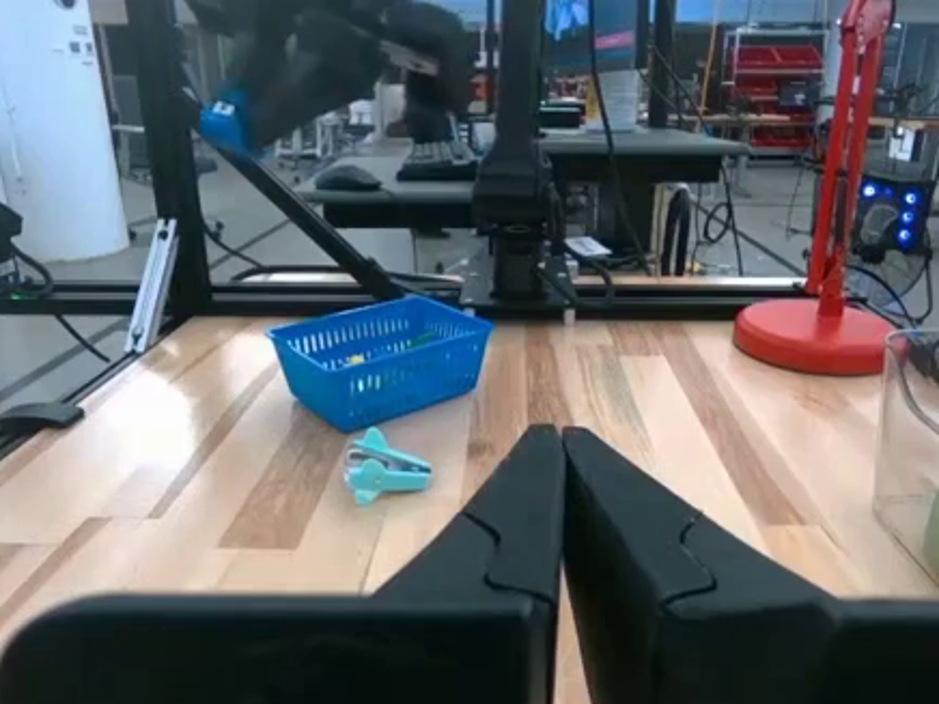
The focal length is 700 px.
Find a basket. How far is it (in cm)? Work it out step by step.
Location: (380, 360)
Opposite edges: (289, 386), (487, 336)
Span in the image = √((487 − 289)² + (386 − 336)²) = 204 px
True span ≈ 15.7 cm
Distance from the camera = focal length × true span ÷ span in the image = 700 × 15.7 ÷ 204 = 53.9 cm
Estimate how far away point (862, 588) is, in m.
0.357
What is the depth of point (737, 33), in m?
3.986
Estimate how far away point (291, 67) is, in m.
0.374
